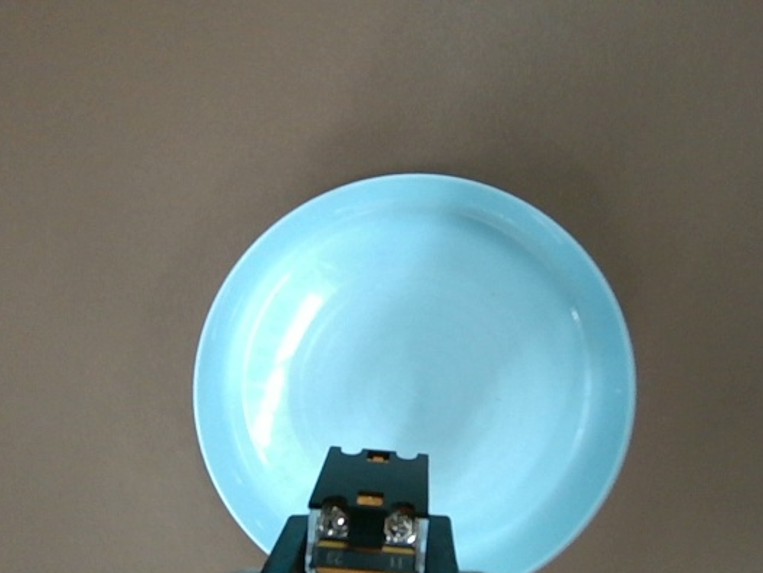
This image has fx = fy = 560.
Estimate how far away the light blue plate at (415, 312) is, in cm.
23.4
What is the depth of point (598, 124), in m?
0.24
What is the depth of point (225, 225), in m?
0.24
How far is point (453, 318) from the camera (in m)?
0.24
